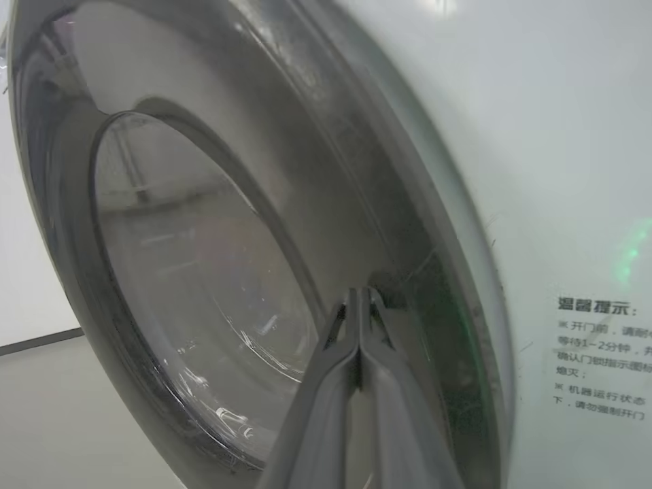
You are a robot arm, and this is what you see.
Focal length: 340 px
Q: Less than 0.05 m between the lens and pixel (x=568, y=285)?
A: No.
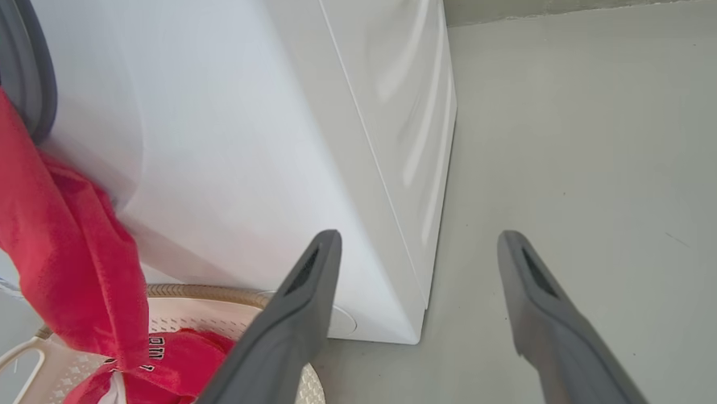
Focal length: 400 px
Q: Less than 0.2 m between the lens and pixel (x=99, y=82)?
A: No.
